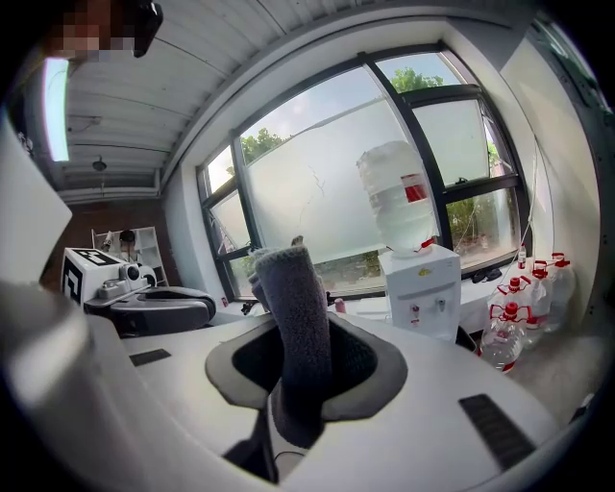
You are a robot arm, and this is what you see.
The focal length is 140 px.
pixel (x=267, y=238) depth from viewpoint (m) = 1.58
pixel (x=318, y=159) compared to the thick folded grey cloth at pixel (x=293, y=289), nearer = thick folded grey cloth at pixel (x=293, y=289)
Euclidean the thick folded grey cloth at pixel (x=293, y=289)–pixel (x=300, y=211) (m) = 1.33
pixel (x=266, y=186) depth value (m) = 1.45
pixel (x=204, y=211) camera depth (m) = 1.90
depth to pixel (x=300, y=211) (m) = 1.36
pixel (x=204, y=265) camera distance (m) = 1.81
pixel (x=266, y=186)–pixel (x=267, y=238) distance (m) = 0.56
